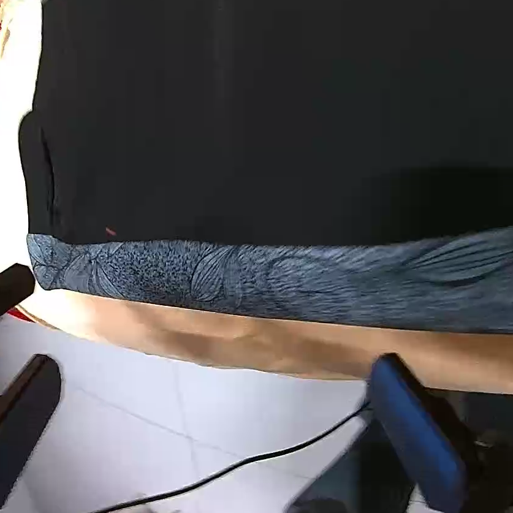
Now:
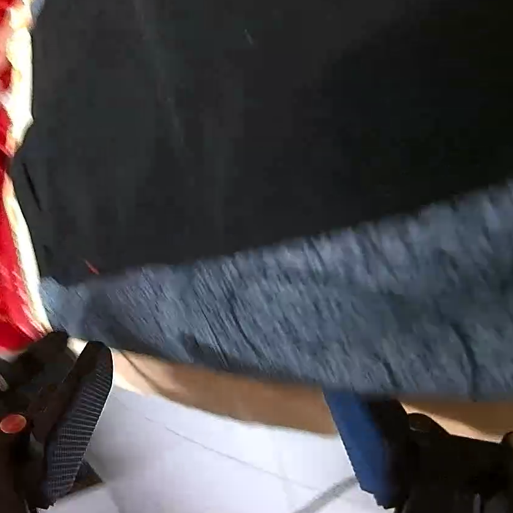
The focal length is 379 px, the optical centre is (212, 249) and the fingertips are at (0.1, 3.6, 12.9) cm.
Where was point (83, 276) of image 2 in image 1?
[97, 238]
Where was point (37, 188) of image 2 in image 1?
[52, 153]
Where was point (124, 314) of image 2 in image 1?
[150, 269]
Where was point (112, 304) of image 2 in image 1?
[136, 262]
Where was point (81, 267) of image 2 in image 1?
[95, 230]
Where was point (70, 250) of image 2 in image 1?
[83, 214]
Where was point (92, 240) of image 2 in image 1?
[111, 209]
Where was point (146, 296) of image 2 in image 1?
[179, 257]
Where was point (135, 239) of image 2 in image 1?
[163, 213]
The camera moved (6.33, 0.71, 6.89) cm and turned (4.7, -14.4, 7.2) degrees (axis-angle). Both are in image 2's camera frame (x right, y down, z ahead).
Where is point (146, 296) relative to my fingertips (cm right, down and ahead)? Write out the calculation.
In image 1: (179, 257)
Lens distortion: small
With the camera's turn undone = (179, 257) rotated by (-4.7, 14.4, -7.2) degrees = (278, 287)
Disparity in x = 278 − 146 = 132 px
Pixels from centre = 278 − 212 = 66 px
Depth = (focal length × move right − pixels from centre × move ahead) ÷ disparity = (379 × 6.33 − 66 × 6.89) ÷ 132 = (2399.07 − 454.74) ÷ 132 = 1944.33 ÷ 132 = 14.7 cm
Right of the camera = (x − centre x) × depth ÷ focal length = (146 − 212) × 14.7 ÷ 379 = -2.6 cm
Down from the camera = (y − centre y) × depth ÷ focal length = (296 − 249) × 14.7 ÷ 379 = 1.8 cm
Offset = (right, down, depth) − fingertips = (-2.6, 1.8, 14.7) − (0.1, 3.6, 12.9) = (-2.7, -1.8, 1.8) cm
Would the fingertips close on that exact spot? no
